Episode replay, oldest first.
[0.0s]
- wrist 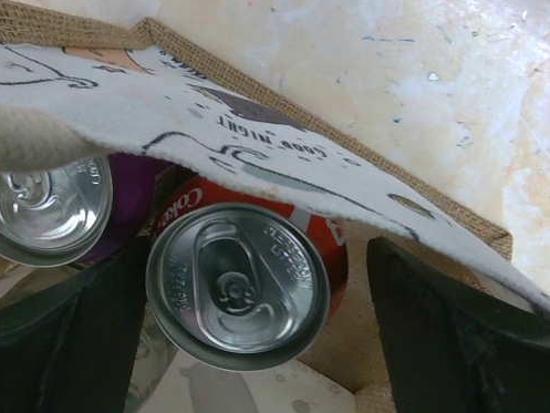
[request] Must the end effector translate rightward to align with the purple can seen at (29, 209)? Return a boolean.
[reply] false
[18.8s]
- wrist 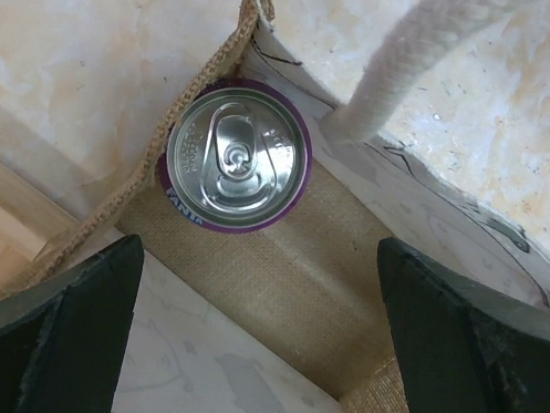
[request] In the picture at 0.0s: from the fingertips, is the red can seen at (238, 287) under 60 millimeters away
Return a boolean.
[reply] true
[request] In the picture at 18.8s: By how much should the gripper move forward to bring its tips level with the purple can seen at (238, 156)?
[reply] Approx. 36 millimeters.
